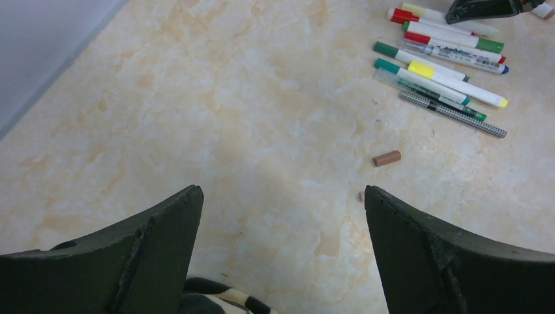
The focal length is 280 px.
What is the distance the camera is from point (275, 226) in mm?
354

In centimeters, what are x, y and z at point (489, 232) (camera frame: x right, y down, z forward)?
(24.1, 8.8, 32.5)

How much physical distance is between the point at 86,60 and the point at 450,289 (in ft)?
1.717

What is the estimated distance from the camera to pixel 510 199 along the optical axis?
0.328m

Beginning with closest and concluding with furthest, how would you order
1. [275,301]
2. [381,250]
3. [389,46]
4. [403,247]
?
[403,247] → [381,250] → [275,301] → [389,46]

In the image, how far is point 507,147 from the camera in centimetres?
33.7

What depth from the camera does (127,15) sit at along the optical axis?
430 mm

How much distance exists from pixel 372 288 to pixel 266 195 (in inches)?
6.54

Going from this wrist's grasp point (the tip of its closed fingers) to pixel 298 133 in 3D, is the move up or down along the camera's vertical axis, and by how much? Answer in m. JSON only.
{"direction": "up", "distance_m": 0.049}

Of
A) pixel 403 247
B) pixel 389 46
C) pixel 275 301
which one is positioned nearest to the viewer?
pixel 403 247

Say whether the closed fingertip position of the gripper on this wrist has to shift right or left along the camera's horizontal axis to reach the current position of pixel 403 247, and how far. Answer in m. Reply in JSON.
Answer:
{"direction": "right", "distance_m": 0.043}

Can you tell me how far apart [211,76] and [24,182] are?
31.2 centimetres

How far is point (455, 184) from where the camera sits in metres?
0.337

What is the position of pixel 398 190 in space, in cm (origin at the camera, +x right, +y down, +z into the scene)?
(14.2, 4.1, 34.4)

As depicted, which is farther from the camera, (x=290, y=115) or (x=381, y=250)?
(x=290, y=115)

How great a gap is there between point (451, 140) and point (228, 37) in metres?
0.329

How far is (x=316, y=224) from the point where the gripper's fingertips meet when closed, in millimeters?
214

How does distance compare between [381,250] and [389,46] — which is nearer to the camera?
[381,250]

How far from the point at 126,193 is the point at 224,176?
0.455 ft

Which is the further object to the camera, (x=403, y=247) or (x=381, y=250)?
(x=381, y=250)

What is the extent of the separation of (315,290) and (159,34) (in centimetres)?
41.7

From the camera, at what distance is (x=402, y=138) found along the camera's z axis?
13.91 inches

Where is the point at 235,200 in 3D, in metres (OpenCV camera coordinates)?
(-0.059, 0.056, 0.365)

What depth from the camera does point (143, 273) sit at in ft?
0.284

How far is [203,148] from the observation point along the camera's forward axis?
38.1cm

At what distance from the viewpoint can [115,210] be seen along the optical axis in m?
0.381

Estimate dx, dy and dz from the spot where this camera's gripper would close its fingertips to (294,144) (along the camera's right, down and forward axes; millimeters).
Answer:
(17, -36, 218)
